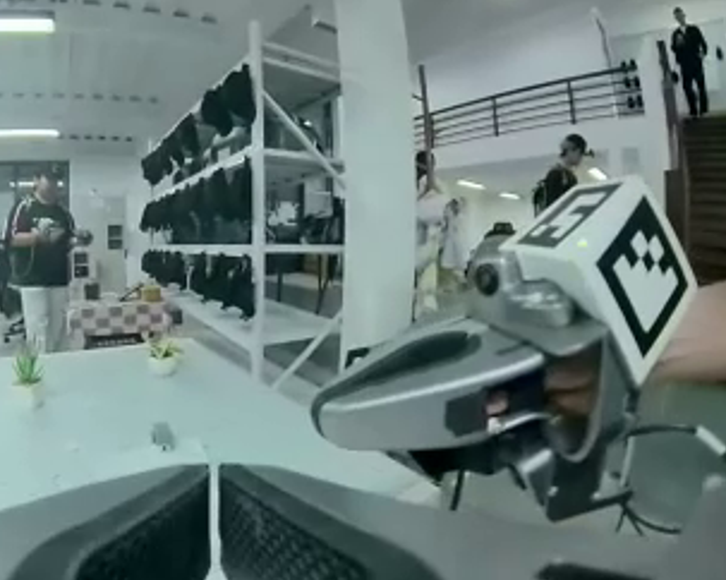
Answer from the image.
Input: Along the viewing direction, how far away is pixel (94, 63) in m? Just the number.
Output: 2.54
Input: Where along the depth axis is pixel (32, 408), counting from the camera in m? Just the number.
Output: 0.42
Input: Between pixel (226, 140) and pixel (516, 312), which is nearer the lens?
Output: pixel (516, 312)
